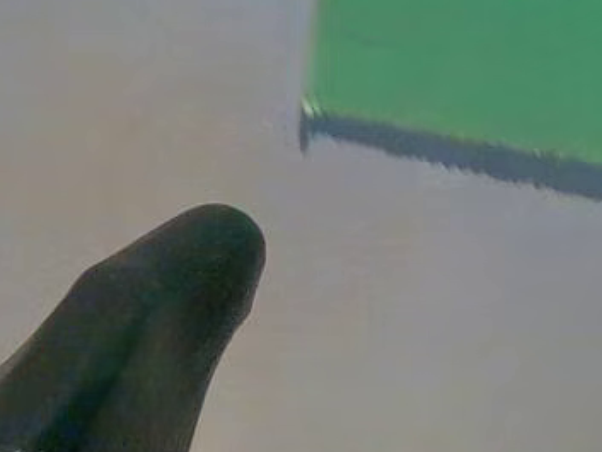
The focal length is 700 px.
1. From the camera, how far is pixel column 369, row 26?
203 mm.
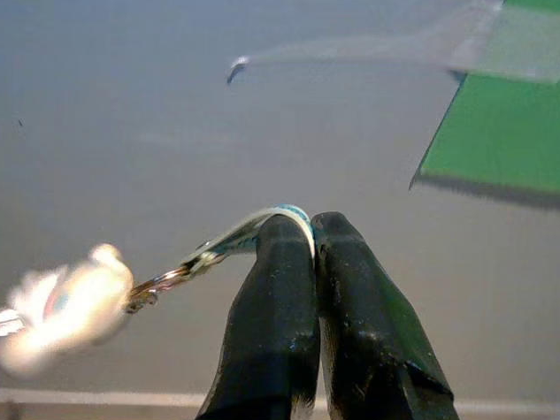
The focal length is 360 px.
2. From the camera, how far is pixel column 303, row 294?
63 mm.
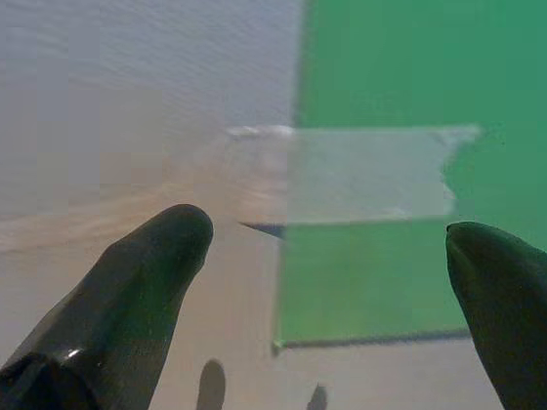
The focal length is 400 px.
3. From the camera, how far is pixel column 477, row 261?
84 mm.
